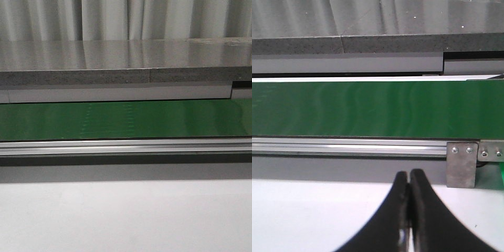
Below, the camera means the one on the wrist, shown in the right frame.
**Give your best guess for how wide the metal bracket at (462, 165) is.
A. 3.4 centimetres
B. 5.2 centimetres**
A

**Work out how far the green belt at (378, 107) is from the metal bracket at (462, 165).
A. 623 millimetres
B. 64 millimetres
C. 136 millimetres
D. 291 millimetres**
C

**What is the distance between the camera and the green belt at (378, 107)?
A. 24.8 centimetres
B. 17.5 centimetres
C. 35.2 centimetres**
C

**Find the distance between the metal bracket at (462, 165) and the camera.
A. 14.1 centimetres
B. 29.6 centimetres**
B

